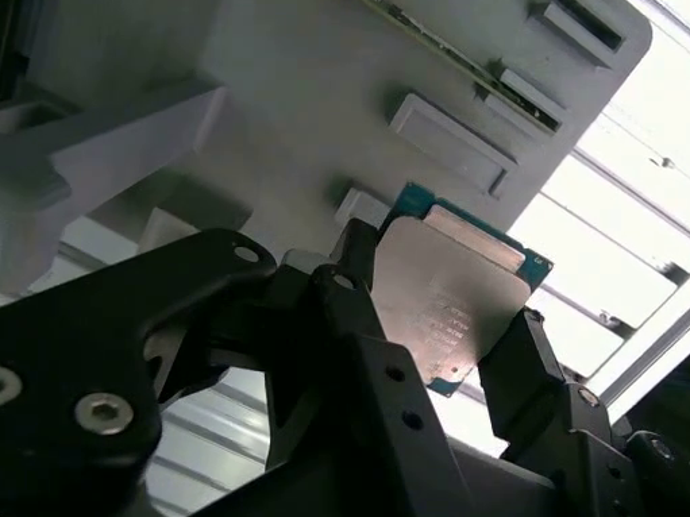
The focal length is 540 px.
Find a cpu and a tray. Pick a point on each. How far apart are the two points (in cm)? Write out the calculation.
Cpu: pixel (455, 294), depth ≈ 14.0 cm
Tray: pixel (290, 74), depth ≈ 22.6 cm
Gap in the image plane ≈ 11.5 cm
Depth gap = 22.6 − 14.0 = 8.6 cm
Total distance = √(gap in the image plane² + depth gap²) = √(11.5² + 8.6²) = 14.4 cm
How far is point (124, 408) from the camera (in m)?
0.063
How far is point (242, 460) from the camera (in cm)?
34.8
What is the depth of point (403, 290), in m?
0.140
